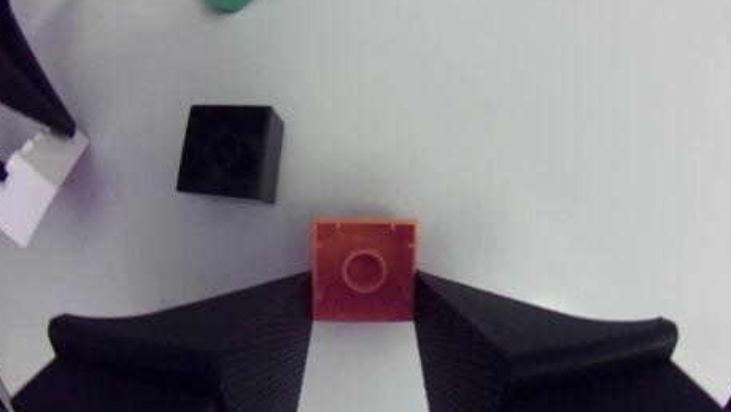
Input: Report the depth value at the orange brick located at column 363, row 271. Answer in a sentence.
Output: Seen from the camera, the orange brick located at column 363, row 271 lies at a depth of 10.9 cm.
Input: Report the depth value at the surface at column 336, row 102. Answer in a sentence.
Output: Seen from the camera, the surface at column 336, row 102 lies at a depth of 13.7 cm.
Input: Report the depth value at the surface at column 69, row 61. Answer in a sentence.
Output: Seen from the camera, the surface at column 69, row 61 lies at a depth of 14.7 cm.
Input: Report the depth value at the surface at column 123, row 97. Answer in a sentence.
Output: Seen from the camera, the surface at column 123, row 97 lies at a depth of 14.2 cm.
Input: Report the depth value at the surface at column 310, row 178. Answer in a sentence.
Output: Seen from the camera, the surface at column 310, row 178 lies at a depth of 13.5 cm.
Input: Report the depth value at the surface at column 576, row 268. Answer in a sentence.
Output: Seen from the camera, the surface at column 576, row 268 lies at a depth of 12.7 cm.
